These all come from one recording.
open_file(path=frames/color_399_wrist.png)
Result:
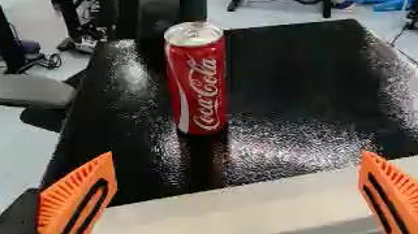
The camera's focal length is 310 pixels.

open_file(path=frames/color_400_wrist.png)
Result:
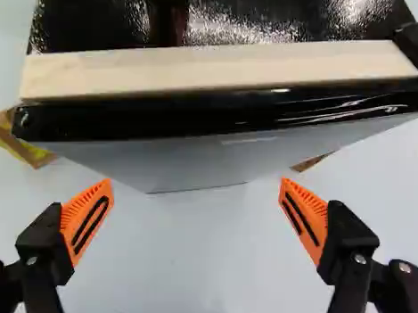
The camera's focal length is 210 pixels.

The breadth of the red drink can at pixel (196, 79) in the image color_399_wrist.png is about 0.06 meters.
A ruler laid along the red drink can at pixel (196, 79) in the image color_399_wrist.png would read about 0.11 meters.
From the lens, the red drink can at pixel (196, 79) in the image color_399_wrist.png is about 0.29 meters away.
